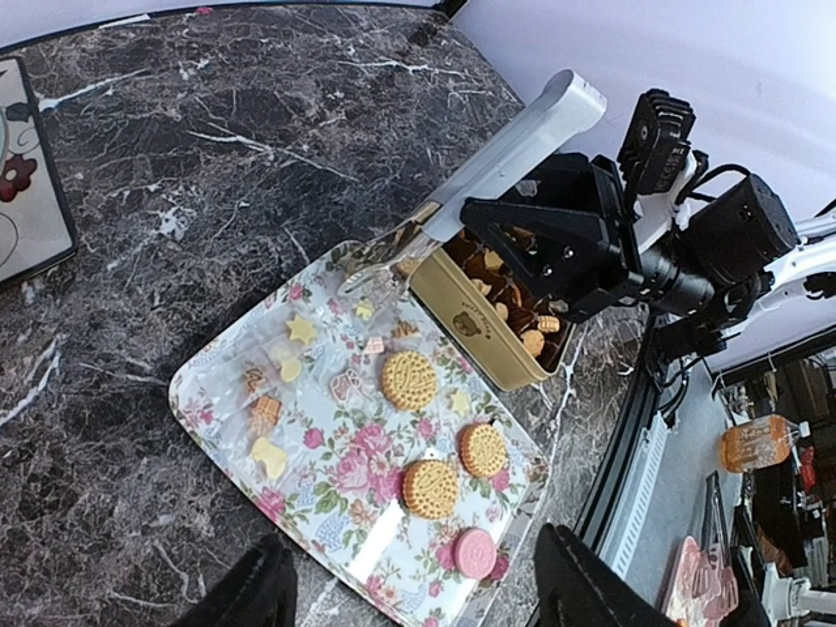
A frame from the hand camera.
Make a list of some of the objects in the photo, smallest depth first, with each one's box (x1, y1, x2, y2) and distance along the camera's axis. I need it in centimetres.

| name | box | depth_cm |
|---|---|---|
| floral cutting board | [170, 244, 549, 627] | 32.1 |
| star-shaped cheese slice | [286, 314, 317, 346] | 32.4 |
| round cracker | [404, 460, 458, 520] | 32.6 |
| pink round cookie | [455, 528, 496, 580] | 33.1 |
| round cracker | [381, 351, 438, 410] | 35.3 |
| round cracker | [461, 423, 508, 478] | 37.3 |
| star-shaped cheese slice | [451, 389, 472, 417] | 38.9 |

